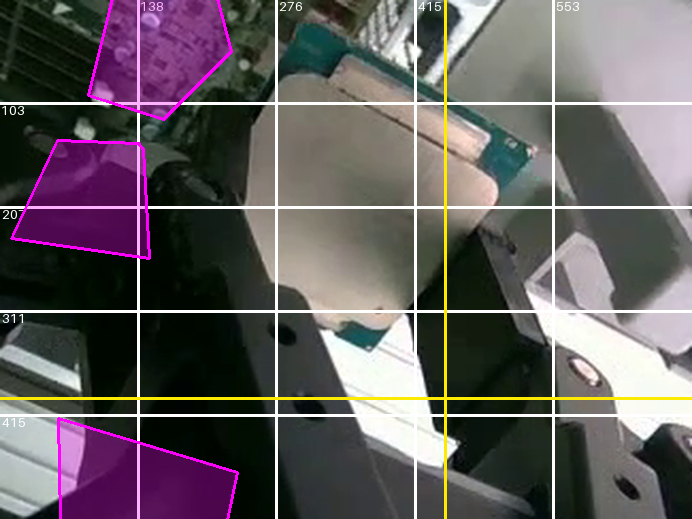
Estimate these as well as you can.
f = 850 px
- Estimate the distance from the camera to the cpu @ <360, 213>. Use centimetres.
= 14.8
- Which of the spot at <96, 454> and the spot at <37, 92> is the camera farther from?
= spot at <37, 92>
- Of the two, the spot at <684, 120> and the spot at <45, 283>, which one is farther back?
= spot at <684, 120>
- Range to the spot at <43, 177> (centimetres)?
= 9.8
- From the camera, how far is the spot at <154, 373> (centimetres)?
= 9.5
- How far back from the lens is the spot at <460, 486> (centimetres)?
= 9.3
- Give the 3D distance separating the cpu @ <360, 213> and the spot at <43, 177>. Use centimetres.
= 6.3
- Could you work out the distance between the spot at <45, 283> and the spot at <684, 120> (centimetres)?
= 35.7
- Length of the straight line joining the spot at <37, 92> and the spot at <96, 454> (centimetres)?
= 30.7
